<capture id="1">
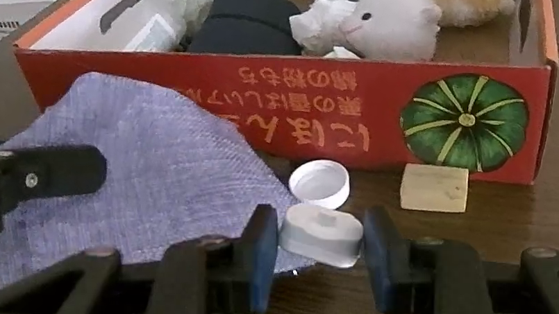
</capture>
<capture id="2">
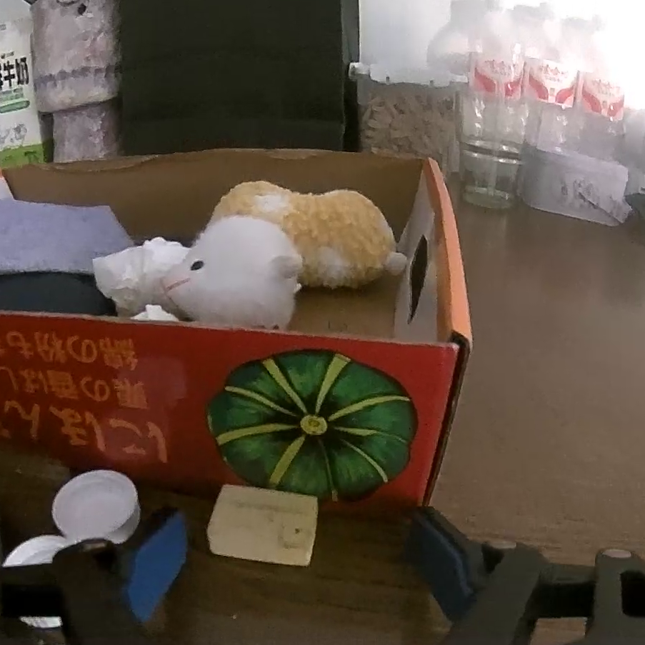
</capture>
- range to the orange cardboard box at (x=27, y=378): 161 millimeters
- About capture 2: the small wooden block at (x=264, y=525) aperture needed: 24 millimeters
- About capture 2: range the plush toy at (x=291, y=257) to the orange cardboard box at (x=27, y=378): 127 millimeters
